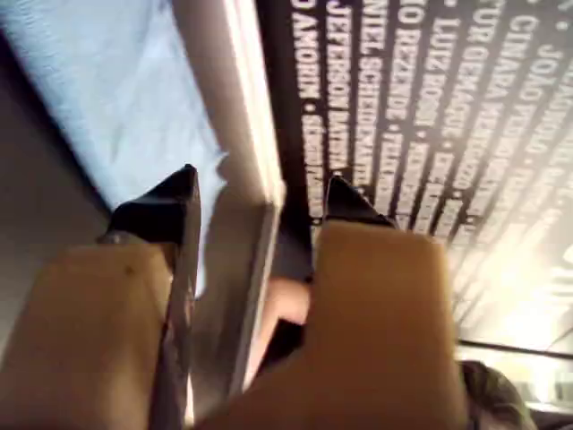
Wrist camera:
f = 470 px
Estimate depth: the surface at (507, 352). Round it. 1.5 metres
How much distance separates the camera from the surface at (252, 302)? Round it. 0.7 metres
Estimate the distance between the camera and the surface at (537, 356). Round it. 1.5 metres
The surface at (537, 356) is how far from the surface at (507, 352)? Round it. 0.1 metres
